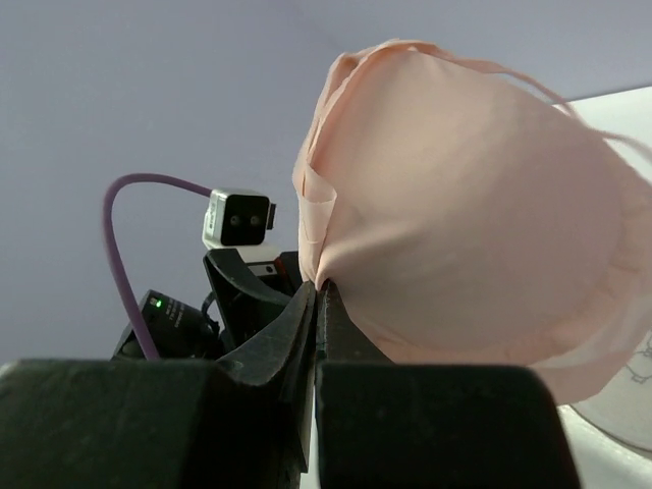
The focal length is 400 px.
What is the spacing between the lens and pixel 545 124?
0.164 metres

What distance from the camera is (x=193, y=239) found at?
0.734 m

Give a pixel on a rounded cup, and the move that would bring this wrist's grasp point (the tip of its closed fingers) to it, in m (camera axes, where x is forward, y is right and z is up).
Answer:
(470, 224), offset (0.001, 0.056, 0.025)

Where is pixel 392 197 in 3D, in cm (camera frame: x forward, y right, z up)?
(15.1, 2.2, 1.7)

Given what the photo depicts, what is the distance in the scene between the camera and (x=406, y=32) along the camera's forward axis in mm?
668

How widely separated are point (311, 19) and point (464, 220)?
776 millimetres

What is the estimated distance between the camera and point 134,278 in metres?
0.698

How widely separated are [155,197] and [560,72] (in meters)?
0.667

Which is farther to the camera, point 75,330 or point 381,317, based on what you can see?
point 75,330

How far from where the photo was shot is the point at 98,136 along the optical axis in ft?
2.137

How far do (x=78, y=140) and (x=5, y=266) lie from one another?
0.227 m

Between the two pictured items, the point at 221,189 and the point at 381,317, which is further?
the point at 221,189

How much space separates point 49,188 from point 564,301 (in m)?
0.729

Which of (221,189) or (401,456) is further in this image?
(221,189)

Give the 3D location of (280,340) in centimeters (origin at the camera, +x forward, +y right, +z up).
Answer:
(8.9, -1.2, -2.2)

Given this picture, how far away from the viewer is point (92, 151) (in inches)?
25.61

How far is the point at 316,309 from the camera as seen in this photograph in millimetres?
116

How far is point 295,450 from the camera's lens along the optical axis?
7.0cm
